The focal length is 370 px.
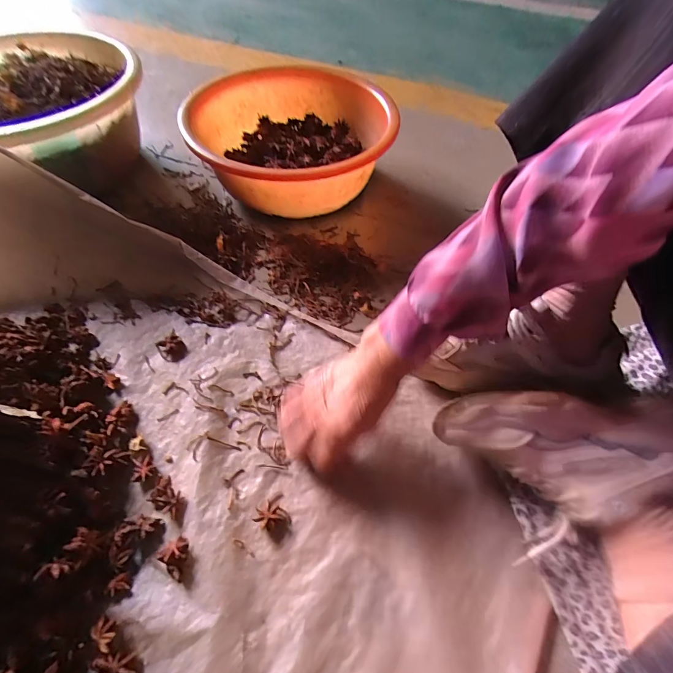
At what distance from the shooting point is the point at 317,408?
1.189 ft

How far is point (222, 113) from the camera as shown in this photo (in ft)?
2.226

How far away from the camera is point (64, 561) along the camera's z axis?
30.8 centimetres

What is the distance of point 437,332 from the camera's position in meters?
0.335

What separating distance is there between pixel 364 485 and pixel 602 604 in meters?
0.227

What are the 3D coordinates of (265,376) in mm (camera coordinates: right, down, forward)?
(-87, 48, 450)

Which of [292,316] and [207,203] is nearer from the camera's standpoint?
[292,316]

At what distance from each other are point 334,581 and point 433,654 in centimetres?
9.3

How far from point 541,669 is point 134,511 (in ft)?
1.259

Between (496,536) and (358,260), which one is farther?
(358,260)

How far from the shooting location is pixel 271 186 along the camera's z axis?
51.8cm

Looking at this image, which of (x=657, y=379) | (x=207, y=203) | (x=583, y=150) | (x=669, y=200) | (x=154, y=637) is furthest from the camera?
(x=207, y=203)

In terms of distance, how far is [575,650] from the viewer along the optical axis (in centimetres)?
30.7

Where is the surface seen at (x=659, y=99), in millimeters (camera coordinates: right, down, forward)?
(179, -131, 205)

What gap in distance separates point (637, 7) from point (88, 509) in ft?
2.098

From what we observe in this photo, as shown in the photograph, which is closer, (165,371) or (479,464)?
(479,464)

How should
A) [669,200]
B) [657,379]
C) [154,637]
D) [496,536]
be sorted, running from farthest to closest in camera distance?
1. [657,379]
2. [496,536]
3. [154,637]
4. [669,200]

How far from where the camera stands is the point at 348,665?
0.975 ft

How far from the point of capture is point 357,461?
1.289ft

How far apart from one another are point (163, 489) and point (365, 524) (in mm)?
198

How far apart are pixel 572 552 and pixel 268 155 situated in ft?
2.272

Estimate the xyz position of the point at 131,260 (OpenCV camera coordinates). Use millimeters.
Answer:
(-288, -106, 519)

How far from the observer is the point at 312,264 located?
0.538 m
